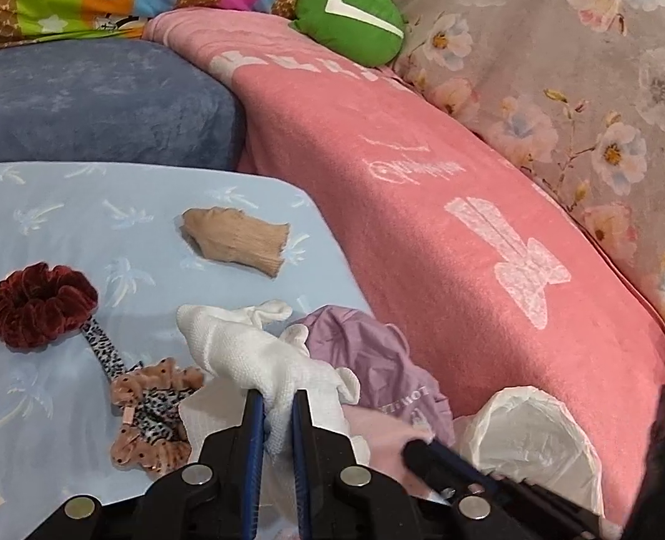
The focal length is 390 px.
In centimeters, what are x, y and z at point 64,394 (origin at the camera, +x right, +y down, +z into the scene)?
(-16.9, 7.7, 19.1)

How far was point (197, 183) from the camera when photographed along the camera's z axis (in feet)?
1.29

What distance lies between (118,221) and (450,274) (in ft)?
1.20

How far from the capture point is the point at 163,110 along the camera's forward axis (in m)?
0.55

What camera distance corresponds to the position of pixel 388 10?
3.288 ft

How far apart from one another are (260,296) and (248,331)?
20.1 cm

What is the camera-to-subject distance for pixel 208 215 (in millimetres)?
315

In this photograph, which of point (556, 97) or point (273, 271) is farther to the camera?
point (556, 97)

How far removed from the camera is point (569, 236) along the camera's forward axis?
768mm

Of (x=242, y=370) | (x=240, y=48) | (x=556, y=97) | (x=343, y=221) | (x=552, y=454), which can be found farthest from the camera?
(x=556, y=97)

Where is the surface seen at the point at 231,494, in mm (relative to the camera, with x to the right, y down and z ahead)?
(-20, 47, 69)

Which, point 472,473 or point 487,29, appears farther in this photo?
point 487,29

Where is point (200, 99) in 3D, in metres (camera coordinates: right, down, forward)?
(-0.220, -0.303, 0.596)

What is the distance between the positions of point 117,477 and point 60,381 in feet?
0.25

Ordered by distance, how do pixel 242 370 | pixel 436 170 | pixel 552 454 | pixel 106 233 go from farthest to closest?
pixel 436 170
pixel 552 454
pixel 106 233
pixel 242 370

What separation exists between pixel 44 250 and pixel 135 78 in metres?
0.46

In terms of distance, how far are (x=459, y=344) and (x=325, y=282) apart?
20.1 cm

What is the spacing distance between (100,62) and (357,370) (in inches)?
28.88

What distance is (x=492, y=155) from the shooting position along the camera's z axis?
907mm

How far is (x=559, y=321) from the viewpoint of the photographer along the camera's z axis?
1.557 ft

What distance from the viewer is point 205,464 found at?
74mm

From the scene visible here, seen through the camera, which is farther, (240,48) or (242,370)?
(240,48)

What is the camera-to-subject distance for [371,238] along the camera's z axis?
51.1 centimetres
